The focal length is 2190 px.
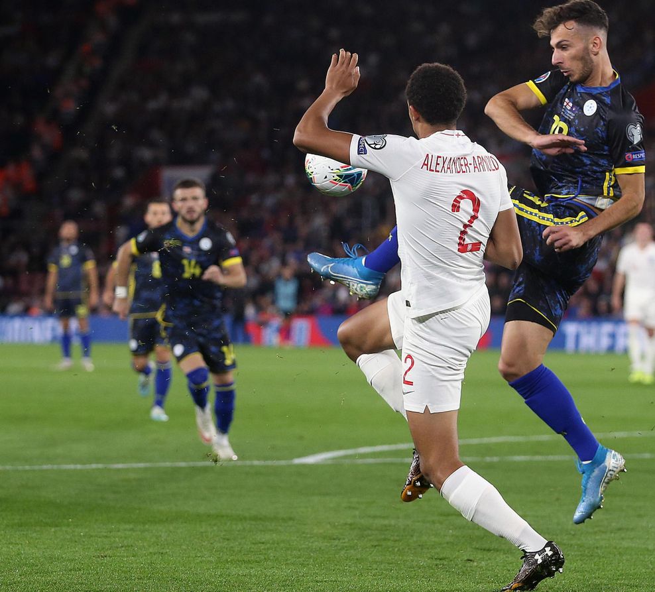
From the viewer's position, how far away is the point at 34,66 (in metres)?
64.7

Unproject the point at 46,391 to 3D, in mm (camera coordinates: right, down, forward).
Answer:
(-3731, 1266, 29062)

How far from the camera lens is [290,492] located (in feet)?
47.4

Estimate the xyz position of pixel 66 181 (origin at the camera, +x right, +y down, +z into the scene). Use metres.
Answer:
(-7.19, -3.14, 60.41)

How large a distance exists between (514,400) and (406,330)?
719 inches

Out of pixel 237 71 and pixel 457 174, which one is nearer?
pixel 457 174

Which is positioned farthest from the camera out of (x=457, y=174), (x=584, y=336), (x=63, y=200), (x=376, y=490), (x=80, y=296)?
(x=63, y=200)

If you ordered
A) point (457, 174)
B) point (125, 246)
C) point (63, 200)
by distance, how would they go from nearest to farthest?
point (457, 174), point (125, 246), point (63, 200)

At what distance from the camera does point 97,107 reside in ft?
215

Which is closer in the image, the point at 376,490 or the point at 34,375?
the point at 376,490

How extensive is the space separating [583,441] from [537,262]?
37.3 inches

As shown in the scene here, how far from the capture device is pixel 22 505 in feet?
43.0

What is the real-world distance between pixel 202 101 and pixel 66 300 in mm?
28034

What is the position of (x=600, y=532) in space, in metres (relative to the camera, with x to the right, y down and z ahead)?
(1.51, 1.31, 12.14)

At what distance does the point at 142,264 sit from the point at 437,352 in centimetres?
1844

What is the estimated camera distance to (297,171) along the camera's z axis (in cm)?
5897

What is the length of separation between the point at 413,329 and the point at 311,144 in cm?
96

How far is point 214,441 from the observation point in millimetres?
17812

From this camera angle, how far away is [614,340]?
48.8 m

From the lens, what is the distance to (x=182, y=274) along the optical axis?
18.5 m

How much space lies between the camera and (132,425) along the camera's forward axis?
72.6 ft

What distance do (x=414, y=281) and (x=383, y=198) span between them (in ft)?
143

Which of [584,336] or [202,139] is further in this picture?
[202,139]
